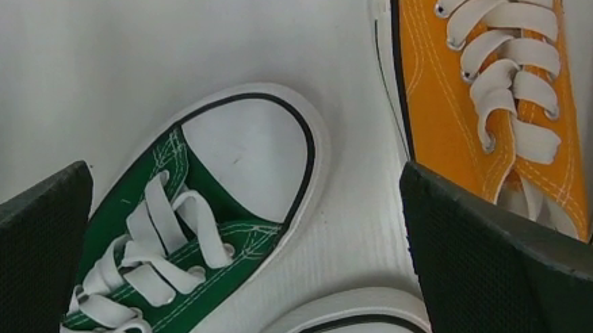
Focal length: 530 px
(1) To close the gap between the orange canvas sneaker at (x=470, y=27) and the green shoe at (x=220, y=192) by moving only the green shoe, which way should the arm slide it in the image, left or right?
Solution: right
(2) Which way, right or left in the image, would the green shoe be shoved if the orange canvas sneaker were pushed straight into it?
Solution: left
